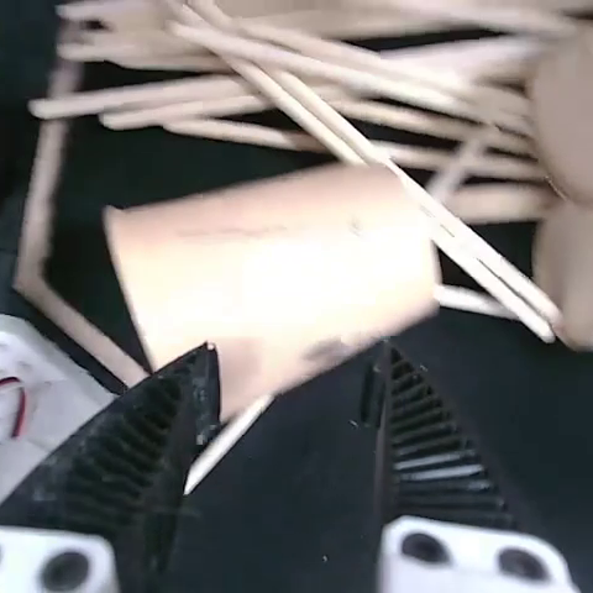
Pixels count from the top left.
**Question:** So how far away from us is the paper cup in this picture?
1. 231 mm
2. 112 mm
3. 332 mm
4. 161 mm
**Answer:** 4. 161 mm

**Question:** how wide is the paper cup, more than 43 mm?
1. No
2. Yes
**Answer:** 2. Yes

